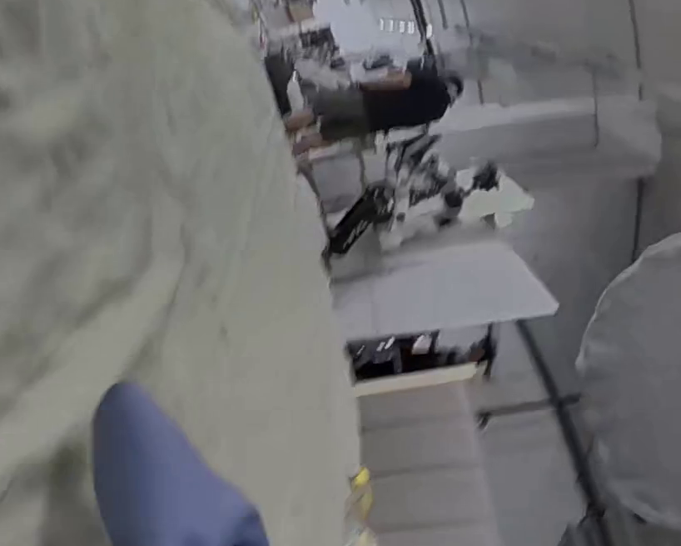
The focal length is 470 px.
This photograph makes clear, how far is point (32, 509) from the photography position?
12.0 cm

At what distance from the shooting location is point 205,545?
90 millimetres

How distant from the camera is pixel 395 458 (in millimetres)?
1188

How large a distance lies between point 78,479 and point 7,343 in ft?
0.201

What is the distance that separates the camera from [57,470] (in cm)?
13.7

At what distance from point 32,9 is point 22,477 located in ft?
0.692

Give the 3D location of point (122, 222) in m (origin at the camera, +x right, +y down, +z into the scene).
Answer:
(-0.112, -0.030, 0.231)

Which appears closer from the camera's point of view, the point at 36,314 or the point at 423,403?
the point at 36,314

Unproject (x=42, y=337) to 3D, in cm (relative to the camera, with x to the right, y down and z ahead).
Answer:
(-11.0, 2.2, 15.1)

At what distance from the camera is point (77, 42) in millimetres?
215

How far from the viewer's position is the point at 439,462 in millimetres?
1162

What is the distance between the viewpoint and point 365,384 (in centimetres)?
143.7

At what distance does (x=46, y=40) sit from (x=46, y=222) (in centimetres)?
9.9

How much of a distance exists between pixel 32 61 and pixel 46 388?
0.147 metres

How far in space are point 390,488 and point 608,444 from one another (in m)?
0.796

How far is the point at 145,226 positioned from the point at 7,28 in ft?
0.444

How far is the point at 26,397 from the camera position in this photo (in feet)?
0.445

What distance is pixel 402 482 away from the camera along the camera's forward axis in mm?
1121

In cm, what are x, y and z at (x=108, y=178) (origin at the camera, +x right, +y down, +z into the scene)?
(-11.7, -5.3, 22.5)
